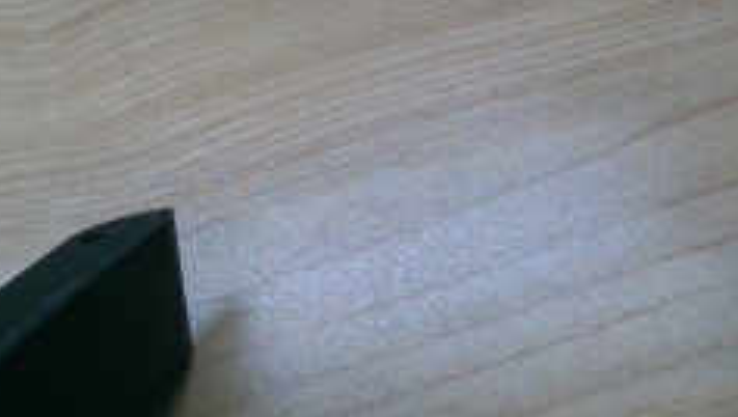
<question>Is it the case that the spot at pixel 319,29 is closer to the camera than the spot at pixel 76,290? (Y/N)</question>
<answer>N</answer>
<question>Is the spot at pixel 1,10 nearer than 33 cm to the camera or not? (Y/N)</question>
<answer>Y</answer>
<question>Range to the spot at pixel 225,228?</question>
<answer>Approx. 14.3 cm</answer>
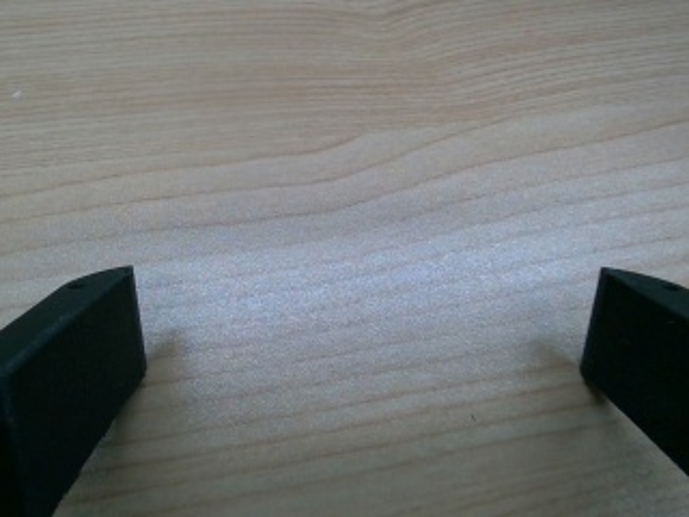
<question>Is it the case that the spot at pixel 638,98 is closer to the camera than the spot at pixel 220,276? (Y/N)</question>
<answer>N</answer>
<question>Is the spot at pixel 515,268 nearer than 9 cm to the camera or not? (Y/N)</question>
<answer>N</answer>
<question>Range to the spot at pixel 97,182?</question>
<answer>Approx. 14.6 cm</answer>
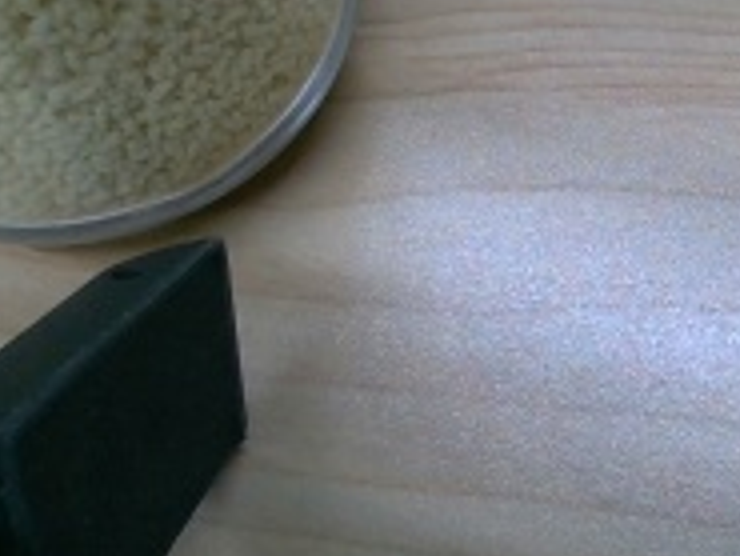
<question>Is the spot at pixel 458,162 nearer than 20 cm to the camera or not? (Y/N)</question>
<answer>Y</answer>
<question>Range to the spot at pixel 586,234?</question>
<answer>Approx. 8.1 cm</answer>
